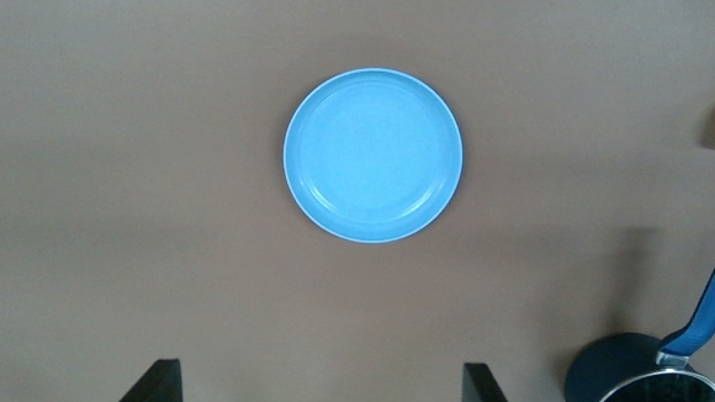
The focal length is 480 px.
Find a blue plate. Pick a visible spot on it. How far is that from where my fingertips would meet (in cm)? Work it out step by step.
Where the fingertips would meet: pixel (326, 374), depth ~ 16.4 cm
Blue plate: pixel (372, 146), depth ~ 54.3 cm
Forward = object depth - fingertip depth = 54.3 - 16.4 = 37.9 cm
Right of the fingertips ~ 2.8 cm
Down from the fingertips ~ -12.1 cm
Total distance = sqrt(forward**2 + right**2 + down**2) = sqrt(37.9**2 + 2.8**2 + (-12.1)**2) = 39.9 cm
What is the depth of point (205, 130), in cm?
54.8
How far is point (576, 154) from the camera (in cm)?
55.1
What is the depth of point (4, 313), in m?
0.630
